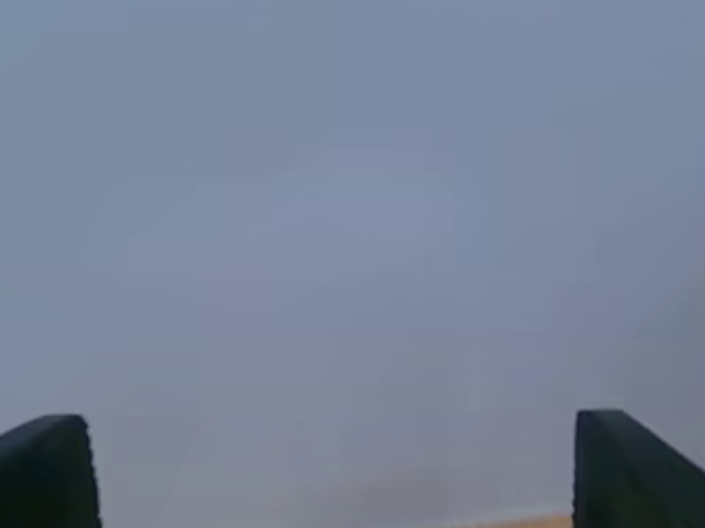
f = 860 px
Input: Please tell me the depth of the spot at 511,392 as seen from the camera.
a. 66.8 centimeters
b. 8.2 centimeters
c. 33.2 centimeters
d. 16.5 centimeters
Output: c. 33.2 centimeters
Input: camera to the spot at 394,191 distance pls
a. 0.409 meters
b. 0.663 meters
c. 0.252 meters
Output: c. 0.252 meters
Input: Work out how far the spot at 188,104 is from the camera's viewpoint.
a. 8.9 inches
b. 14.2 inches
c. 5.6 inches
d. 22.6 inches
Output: a. 8.9 inches
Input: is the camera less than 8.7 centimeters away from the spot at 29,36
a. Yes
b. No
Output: b. No
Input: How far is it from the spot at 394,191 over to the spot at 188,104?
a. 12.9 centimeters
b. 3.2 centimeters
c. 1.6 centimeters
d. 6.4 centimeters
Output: d. 6.4 centimeters
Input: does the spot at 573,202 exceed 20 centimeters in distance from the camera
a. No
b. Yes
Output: b. Yes
